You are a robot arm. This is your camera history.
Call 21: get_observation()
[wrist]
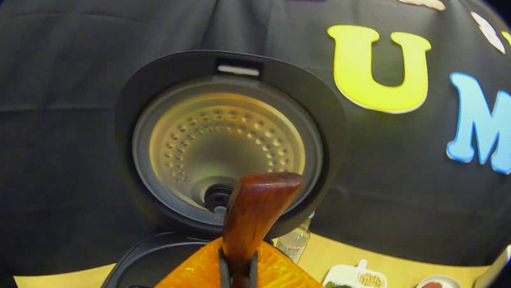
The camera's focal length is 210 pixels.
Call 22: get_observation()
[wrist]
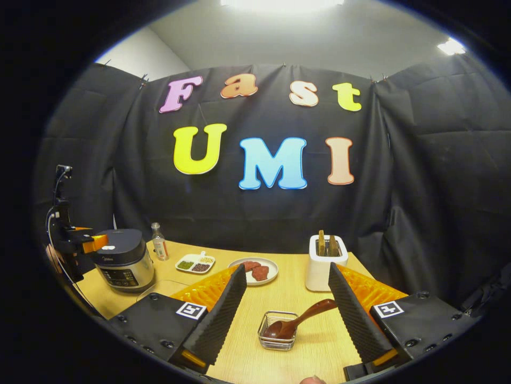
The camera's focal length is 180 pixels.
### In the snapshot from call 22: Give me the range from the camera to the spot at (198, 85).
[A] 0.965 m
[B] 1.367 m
A

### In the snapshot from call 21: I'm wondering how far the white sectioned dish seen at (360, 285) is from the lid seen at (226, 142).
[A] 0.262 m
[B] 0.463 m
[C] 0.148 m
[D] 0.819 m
B

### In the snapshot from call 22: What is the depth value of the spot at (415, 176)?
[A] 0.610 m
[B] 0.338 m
A

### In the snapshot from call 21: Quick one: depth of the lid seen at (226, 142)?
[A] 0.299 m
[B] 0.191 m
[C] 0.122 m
B

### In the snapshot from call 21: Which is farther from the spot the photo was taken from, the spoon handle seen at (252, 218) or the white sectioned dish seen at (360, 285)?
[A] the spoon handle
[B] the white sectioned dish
B

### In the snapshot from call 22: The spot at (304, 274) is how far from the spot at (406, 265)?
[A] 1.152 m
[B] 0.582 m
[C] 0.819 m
B

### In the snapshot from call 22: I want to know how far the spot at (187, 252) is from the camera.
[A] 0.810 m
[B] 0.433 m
A

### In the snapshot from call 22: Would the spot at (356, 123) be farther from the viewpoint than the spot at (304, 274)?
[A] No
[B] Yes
B

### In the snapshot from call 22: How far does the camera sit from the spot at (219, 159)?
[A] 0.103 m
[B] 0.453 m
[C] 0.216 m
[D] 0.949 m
D

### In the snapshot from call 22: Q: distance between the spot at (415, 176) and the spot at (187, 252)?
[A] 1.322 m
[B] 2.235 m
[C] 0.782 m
A

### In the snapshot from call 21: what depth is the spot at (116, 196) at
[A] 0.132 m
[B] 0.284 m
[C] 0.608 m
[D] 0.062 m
C

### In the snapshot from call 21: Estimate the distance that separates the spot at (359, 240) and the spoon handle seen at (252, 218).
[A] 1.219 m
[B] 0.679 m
B

